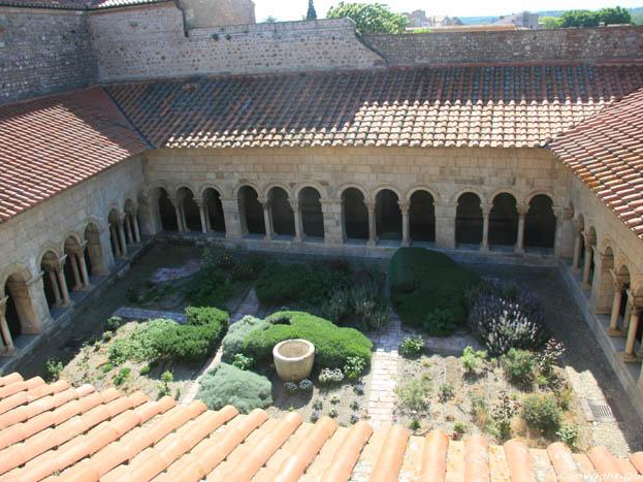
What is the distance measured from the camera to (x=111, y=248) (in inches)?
702

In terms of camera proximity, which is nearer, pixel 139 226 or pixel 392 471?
pixel 392 471

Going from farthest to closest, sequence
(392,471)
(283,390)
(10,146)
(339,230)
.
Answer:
(339,230) > (10,146) > (283,390) > (392,471)

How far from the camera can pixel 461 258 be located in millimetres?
16801

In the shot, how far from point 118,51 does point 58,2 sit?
7.91ft

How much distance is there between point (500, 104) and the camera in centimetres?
1583

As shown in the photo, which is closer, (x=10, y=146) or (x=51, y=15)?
(x=10, y=146)

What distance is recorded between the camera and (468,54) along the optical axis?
1750cm

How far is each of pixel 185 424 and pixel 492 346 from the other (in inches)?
308

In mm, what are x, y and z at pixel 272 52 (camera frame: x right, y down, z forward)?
(-1633, -6357, 19108)

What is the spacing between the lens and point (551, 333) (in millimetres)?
12505

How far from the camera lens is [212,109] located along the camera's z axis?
18.3m

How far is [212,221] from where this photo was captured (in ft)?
72.1

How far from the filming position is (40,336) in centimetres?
1342

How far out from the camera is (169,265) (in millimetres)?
17792

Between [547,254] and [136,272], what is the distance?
39.9ft

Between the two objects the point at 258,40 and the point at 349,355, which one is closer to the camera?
the point at 349,355

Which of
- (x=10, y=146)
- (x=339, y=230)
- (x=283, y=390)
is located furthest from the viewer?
(x=339, y=230)

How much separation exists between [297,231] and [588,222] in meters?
8.56

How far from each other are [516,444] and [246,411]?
255 inches

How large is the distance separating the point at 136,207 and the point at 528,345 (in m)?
12.5

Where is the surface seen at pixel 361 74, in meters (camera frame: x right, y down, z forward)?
(1.29, -5.33, 18.22)

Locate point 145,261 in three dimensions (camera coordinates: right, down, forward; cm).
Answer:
(-564, 66, 1814)
